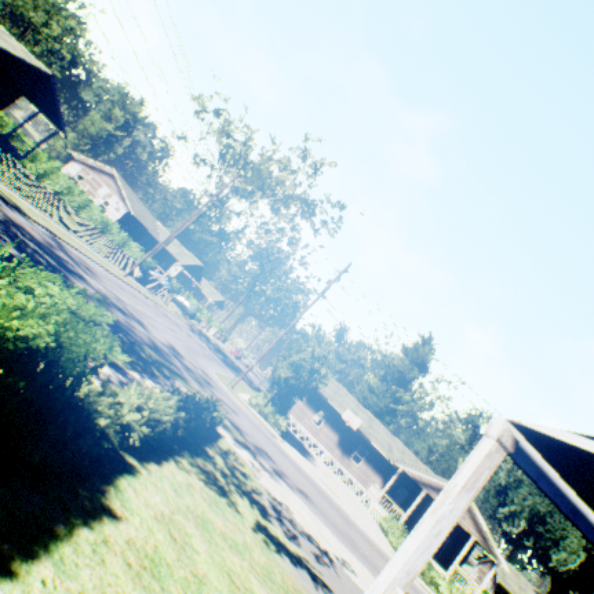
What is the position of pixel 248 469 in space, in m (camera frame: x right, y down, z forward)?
(-1.51, 5.52, 14.86)

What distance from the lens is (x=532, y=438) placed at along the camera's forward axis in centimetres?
566

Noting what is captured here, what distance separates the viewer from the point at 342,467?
42.4 m

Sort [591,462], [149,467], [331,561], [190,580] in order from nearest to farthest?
[591,462] → [190,580] → [149,467] → [331,561]

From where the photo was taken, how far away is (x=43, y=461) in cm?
561

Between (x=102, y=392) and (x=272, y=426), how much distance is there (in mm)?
24931

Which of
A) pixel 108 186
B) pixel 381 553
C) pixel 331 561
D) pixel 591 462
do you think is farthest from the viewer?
pixel 108 186

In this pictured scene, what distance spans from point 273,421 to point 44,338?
2782 centimetres

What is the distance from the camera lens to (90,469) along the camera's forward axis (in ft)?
22.1

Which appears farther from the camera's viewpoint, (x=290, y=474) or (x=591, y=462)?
(x=290, y=474)

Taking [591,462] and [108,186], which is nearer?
[591,462]

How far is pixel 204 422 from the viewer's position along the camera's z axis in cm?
1283

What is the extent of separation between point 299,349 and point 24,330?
27.4m

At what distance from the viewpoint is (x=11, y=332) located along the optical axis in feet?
11.9

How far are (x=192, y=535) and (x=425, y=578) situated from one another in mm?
26338

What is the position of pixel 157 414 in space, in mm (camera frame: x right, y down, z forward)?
(-2563, 2152, 8575)

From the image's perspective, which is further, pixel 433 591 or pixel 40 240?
pixel 433 591

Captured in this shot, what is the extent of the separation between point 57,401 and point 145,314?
69.4ft

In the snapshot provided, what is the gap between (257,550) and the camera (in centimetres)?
951

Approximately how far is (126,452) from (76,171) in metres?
56.0

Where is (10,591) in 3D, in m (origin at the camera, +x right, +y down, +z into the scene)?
(-2.37, 2.44, 4.02)

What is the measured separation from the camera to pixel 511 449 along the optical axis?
18.7ft

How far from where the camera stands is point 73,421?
19.1 ft
